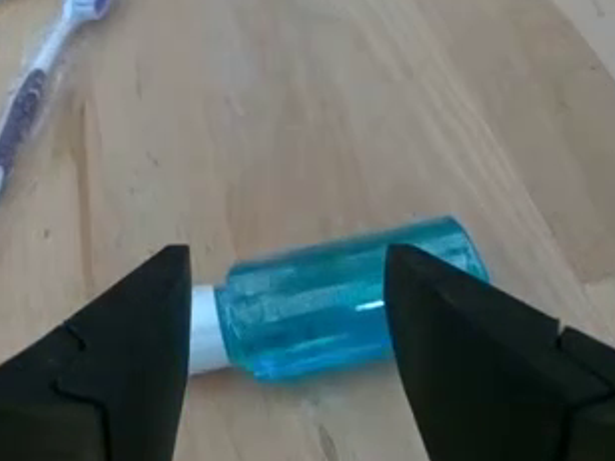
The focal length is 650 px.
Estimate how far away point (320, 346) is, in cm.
16.7
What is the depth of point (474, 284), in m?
0.088
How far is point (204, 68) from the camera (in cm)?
25.8
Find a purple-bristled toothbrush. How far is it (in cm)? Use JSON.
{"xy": [86, 4], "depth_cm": 28.1}
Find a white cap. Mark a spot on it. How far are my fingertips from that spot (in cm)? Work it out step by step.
Where the fingertips would meet: at (287, 269), depth ≈ 10.9 cm
White cap: at (210, 358), depth ≈ 17.0 cm
Ahead = object depth - fingertip depth = 17.0 - 10.9 = 6.1 cm
Right of the fingertips ≈ -1.4 cm
Down from the fingertips ≈ 3.4 cm
Distance = √(ahead² + right² + down²) = √(6.1² + (-1.4)² + 3.4²) = 7.1 cm
